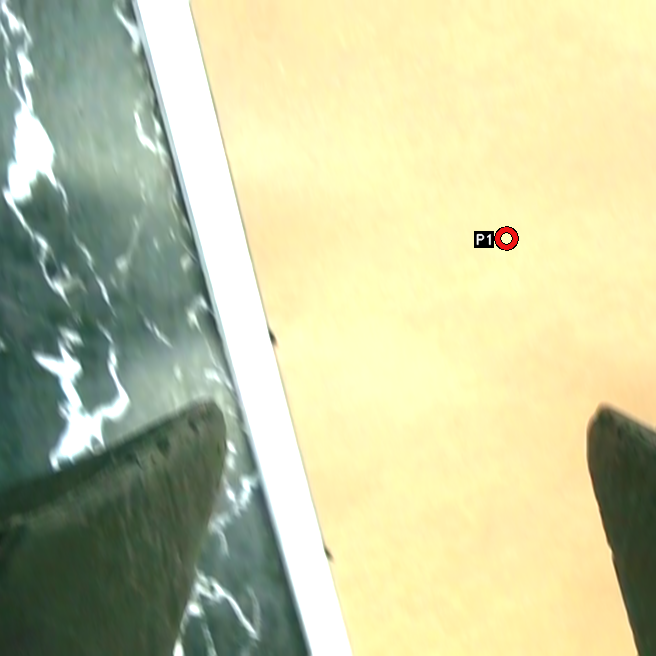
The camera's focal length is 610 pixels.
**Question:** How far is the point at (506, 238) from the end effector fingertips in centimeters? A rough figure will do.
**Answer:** 14 cm

